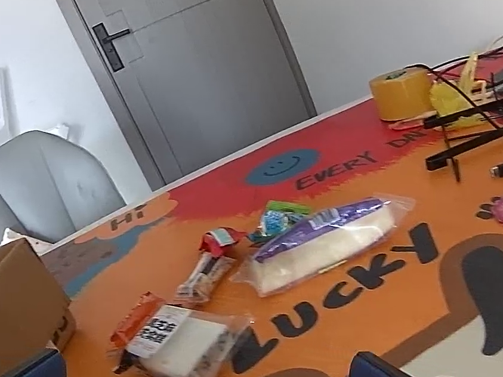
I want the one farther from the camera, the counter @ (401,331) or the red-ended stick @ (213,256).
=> The red-ended stick is deeper.
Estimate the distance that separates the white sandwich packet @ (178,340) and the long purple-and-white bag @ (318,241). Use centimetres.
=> Approximately 12.0 centimetres.
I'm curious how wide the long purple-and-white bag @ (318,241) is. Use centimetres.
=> Around 4.1 centimetres across.
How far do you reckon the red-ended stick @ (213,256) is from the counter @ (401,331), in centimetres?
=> Best guess: 17.6 centimetres.
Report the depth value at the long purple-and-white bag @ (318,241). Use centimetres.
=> 31.2 centimetres or so.
